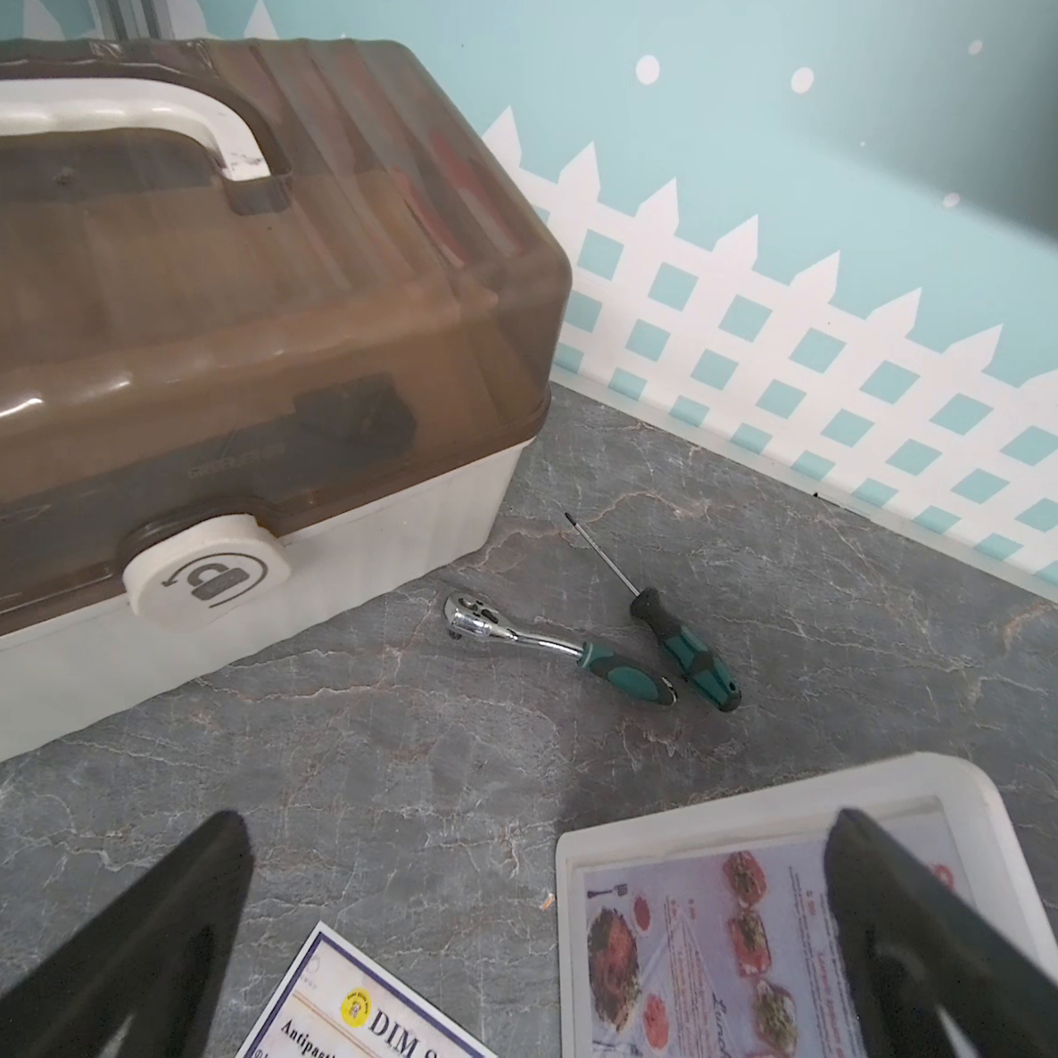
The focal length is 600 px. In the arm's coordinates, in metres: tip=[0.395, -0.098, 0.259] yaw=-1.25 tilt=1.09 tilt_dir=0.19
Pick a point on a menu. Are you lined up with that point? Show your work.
Menu: pixel (714, 942)
Where the gripper would land, going straight down: (403, 917)
Offset right in the image ≈ 0.103 m
Offset up in the image ≈ -0.011 m
Image right, in the arm's axes = (cos(yaw), sin(yaw)) = (cos(-1.25), sin(-1.25)) = (0.315, -0.949)
Image up, in the arm's axes = (-sin(yaw), cos(yaw)) = (0.949, 0.315)
Move = offset right · image right + offset up · image up = 0.103 · (0.315, -0.949) + (-0.011) · (0.949, 0.315) = (0.022, -0.101) m
New position = tip + move = (0.395, -0.098) + (0.022, -0.101) = (0.417, -0.199) m
Length of the move = √(0.022² + (-0.101)²) = 0.103 m
Lined up (within 0.02 m)? 0.103 ≥ 0.02, so no
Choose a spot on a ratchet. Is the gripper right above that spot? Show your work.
Ratchet: pixel (530, 640)
Where the gripper would land, going straight down: (403, 917)
Offset right in the image ≈ 0.061 m
Offset up in the image ≈ 0.136 m
Image right, in the arm's axes = (cos(yaw), sin(yaw)) = (cos(-1.25), sin(-1.25)) = (0.315, -0.949)
Image up, in the arm's axes = (-sin(yaw), cos(yaw)) = (0.949, 0.315)
Move = offset right · image right + offset up · image up = 0.061 · (0.315, -0.949) + 0.136 · (0.949, 0.315) = (0.148, -0.015) m
New position = tip + move = (0.395, -0.098) + (0.148, -0.015) = (0.543, -0.113) m
Length of the move = √(0.148² + (-0.015)²) = 0.149 m
Lined up (within 0.02 m)? 0.149 ≥ 0.02, so no
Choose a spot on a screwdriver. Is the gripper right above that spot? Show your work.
Screwdriver: pixel (681, 649)
Where the gripper would land, going straight down: (403, 917)
Offset right in the image ≈ 0.156 m
Offset up in the image ≈ 0.134 m
Image right, in the arm's axes = (cos(yaw), sin(yaw)) = (cos(-1.25), sin(-1.25)) = (0.315, -0.949)
Image up, in the arm's axes = (-sin(yaw), cos(yaw)) = (0.949, 0.315)
Move = offset right · image right + offset up · image up = 0.156 · (0.315, -0.949) + 0.134 · (0.949, 0.315) = (0.176, -0.106) m
New position = tip + move = (0.395, -0.098) + (0.176, -0.106) = (0.571, -0.204) m
Length of the move = √(0.176² + (-0.106)²) = 0.205 m
Lined up (within 0.02 m)? 0.205 ≥ 0.02, so no
